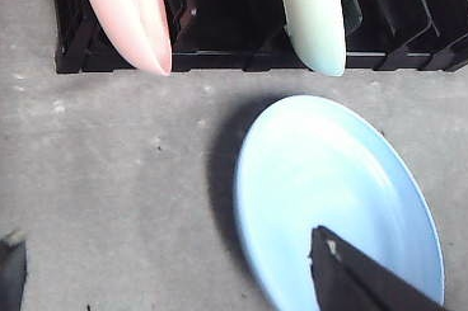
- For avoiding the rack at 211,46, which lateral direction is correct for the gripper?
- left
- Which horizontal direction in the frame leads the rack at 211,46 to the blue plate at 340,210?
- right
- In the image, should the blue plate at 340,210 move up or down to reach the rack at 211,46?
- up
